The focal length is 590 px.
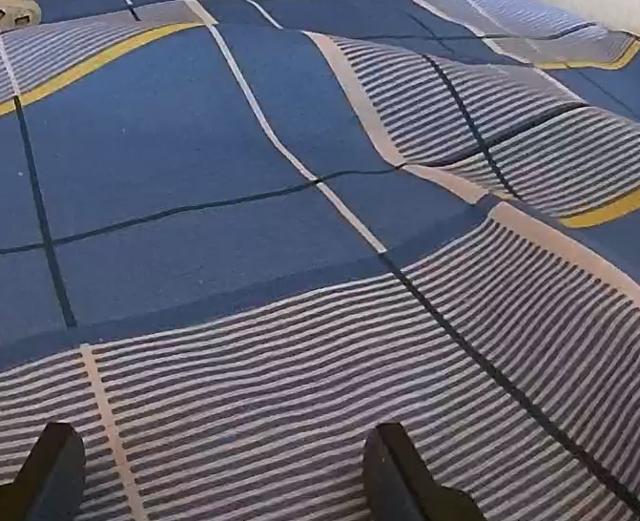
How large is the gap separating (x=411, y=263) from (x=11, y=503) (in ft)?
0.439

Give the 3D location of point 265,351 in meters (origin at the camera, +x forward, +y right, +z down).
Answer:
(0.148, -0.014, 0.023)

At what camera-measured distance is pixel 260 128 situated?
9.39 inches

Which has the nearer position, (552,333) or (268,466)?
(268,466)

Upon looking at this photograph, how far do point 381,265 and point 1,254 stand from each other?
11.9 centimetres

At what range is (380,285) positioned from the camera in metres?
0.172

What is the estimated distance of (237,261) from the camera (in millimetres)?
175

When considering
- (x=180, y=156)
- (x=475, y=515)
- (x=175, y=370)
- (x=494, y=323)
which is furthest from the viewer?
(x=180, y=156)

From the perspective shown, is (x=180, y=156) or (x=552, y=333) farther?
(x=180, y=156)

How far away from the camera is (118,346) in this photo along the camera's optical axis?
0.470 feet

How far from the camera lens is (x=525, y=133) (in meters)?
0.231

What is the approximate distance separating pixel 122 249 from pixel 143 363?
4.8 cm

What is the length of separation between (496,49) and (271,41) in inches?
7.55

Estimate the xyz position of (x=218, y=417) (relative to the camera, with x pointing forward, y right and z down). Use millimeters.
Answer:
(130, -23, 36)

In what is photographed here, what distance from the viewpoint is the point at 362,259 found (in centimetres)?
18.2

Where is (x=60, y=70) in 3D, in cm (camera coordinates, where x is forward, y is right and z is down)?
(24.3, -11.7, -9.0)

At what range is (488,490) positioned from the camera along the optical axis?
0.120m

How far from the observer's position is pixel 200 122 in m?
0.236

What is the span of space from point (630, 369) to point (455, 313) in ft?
0.179

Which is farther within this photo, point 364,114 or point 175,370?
point 364,114

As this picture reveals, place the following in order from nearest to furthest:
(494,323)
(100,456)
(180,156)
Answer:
(100,456) → (494,323) → (180,156)

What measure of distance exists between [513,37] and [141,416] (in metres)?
0.375

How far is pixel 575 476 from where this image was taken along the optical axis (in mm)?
121
